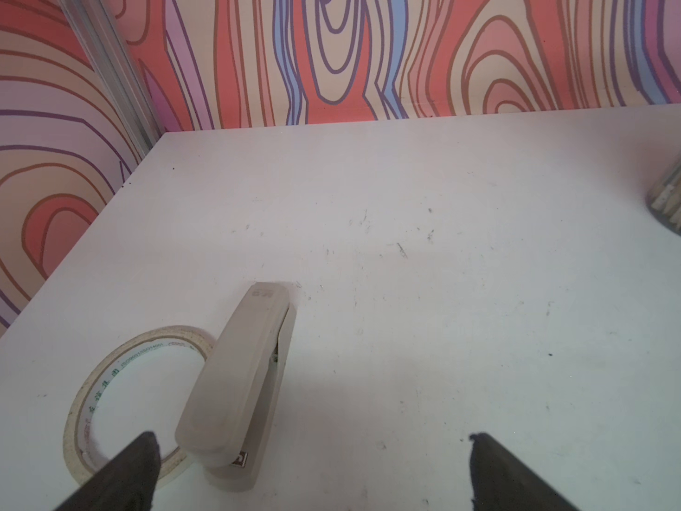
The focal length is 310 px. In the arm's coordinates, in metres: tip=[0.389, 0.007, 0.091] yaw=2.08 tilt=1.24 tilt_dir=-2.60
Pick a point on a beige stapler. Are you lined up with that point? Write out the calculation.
Beige stapler: pixel (240, 377)
Spot straight below the gripper: (325, 505)
Error right in the picture ≈ -0.041 m
Error up in the picture ≈ 0.046 m
Picture right, in the arm's axes = (cos(yaw), sin(yaw)) = (cos(2.08), sin(2.08)) = (-0.487, 0.873)
Picture up, in the arm's axes = (-sin(yaw), cos(yaw)) = (-0.873, -0.487)
Move = error right × picture right + error up × picture up = -0.041 × (-0.487, 0.873) + 0.046 × (-0.873, -0.487) = (-0.020, -0.058) m
New position = tip + move = (0.389, 0.007) + (-0.020, -0.058) = (0.369, -0.051) m
Length of the move = √((-0.020)² + (-0.058)²) = 0.061 m
Lined up (within 0.02 m)? 0.061 ≥ 0.02, so no
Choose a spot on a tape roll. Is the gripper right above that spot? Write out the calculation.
Tape roll: pixel (132, 396)
Spot straight below the gripper: (325, 505)
Error right in the picture ≈ -0.121 m
Error up in the picture ≈ 0.055 m
Picture right, in the arm's axes = (cos(yaw), sin(yaw)) = (cos(2.08), sin(2.08)) = (-0.487, 0.873)
Picture up, in the arm's axes = (-sin(yaw), cos(yaw)) = (-0.873, -0.487)
Move = error right × picture right + error up × picture up = -0.121 × (-0.487, 0.873) + 0.055 × (-0.873, -0.487) = (0.011, -0.132) m
New position = tip + move = (0.389, 0.007) + (0.011, -0.132) = (0.400, -0.125) m
Length of the move = √(0.011² + (-0.132)²) = 0.132 m
Lined up (within 0.02 m)? 0.132 ≥ 0.02, so no
